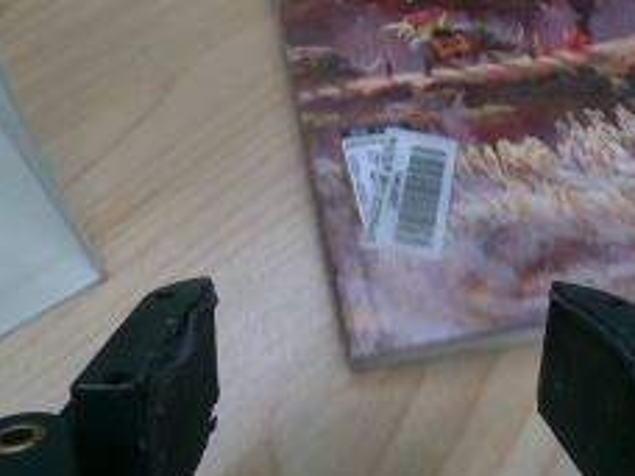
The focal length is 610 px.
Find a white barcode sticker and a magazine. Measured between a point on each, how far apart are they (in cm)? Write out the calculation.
White barcode sticker: at (416, 162), depth ≈ 15.7 cm
Magazine: at (577, 126), depth ≈ 16.9 cm
Offset in the image plane ≈ 4.9 cm
Depth offset = 16.9 - 15.7 = 1.2 cm
Straight-line distance = √(offset in the image plane² + depth offset²) = √(4.9² + 1.2²) = 5.0 cm
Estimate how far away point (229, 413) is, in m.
0.129
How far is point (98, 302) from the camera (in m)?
0.141
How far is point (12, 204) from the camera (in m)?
0.151
